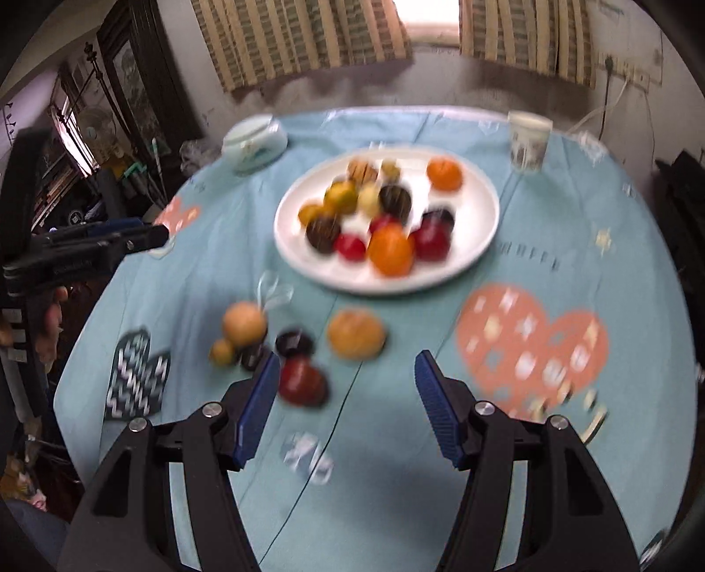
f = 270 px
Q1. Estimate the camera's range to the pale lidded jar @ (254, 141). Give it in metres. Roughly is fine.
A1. 0.42 metres

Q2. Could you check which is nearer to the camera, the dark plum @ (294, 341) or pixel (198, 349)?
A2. the dark plum @ (294, 341)

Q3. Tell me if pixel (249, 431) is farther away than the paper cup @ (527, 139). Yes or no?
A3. no

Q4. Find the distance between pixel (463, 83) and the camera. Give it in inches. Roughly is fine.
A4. 28 inches

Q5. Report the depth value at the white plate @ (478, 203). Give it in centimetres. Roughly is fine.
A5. 27 centimetres

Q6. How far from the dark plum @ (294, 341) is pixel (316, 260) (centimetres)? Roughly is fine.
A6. 10 centimetres

